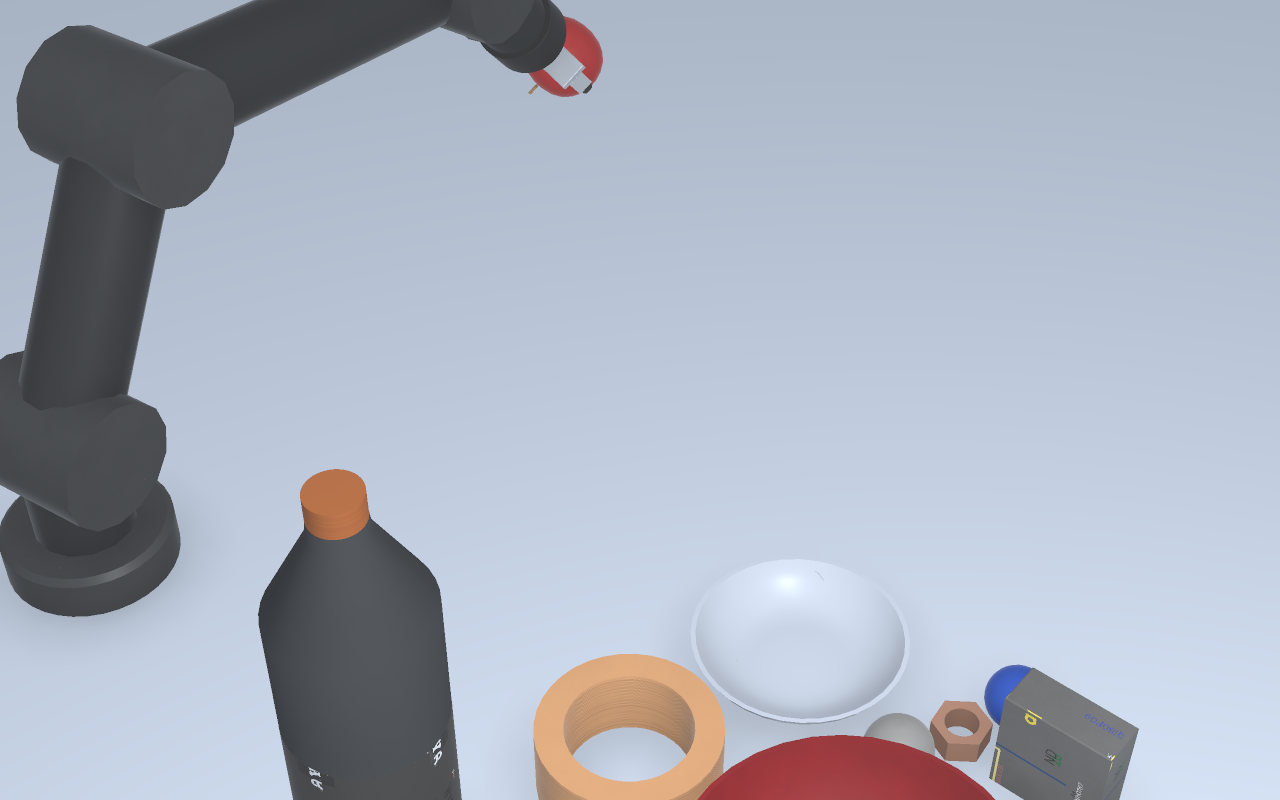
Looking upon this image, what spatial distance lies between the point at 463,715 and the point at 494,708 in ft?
0.063

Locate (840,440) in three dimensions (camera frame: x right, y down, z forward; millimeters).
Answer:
(141, 28, 1360)

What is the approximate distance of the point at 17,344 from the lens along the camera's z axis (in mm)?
1436

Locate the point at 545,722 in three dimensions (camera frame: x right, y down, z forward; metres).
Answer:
(-0.054, 0.186, 1.116)

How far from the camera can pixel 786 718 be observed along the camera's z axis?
1.144 meters

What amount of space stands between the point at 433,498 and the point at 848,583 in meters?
0.290

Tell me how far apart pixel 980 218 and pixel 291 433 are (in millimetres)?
576

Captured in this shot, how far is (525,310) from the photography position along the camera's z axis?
4.809 feet

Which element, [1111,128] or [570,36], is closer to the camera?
[570,36]

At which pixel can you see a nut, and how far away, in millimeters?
[964, 719], 1169 millimeters

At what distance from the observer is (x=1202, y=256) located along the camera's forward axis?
1.516m

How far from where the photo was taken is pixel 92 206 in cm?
113.1

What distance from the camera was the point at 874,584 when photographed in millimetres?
1223

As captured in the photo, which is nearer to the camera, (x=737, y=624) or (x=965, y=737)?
(x=965, y=737)

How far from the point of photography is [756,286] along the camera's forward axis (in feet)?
4.880

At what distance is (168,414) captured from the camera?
54.31 inches

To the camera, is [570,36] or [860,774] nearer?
[860,774]

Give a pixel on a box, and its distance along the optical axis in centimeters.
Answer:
[1060,744], 108.4 centimeters

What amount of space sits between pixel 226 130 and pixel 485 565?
0.327 meters
